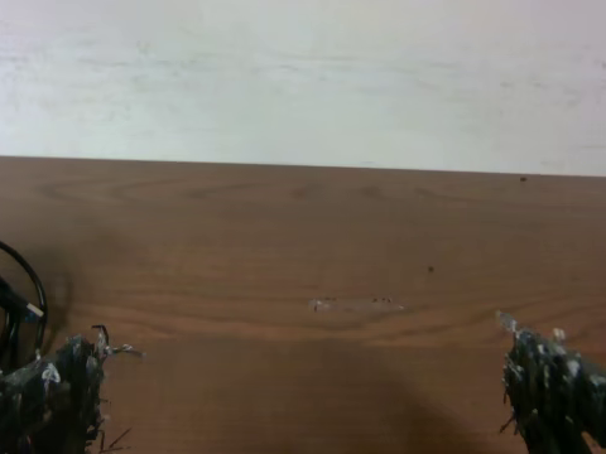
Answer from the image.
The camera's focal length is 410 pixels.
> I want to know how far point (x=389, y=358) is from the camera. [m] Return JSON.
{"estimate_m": 0.314}
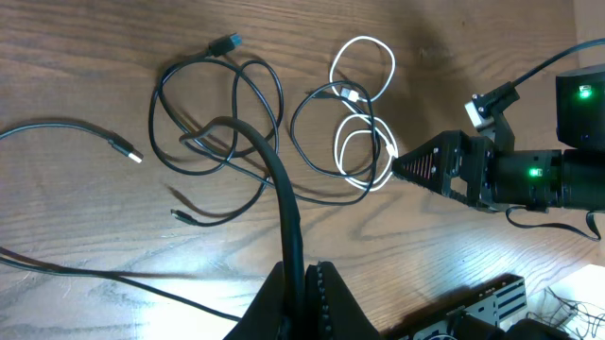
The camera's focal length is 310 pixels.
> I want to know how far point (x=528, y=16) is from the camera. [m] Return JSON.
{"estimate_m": 0.651}
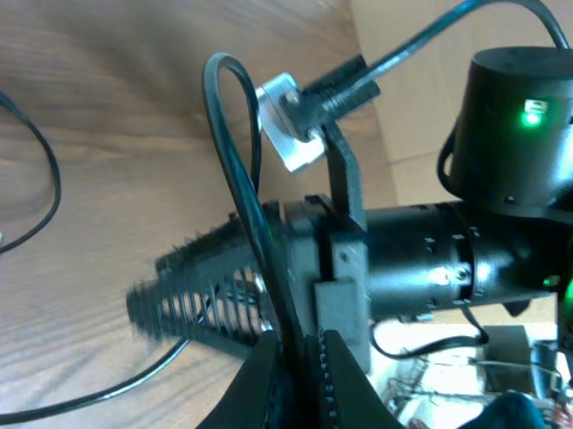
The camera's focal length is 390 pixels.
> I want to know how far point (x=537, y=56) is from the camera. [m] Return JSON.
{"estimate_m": 0.156}
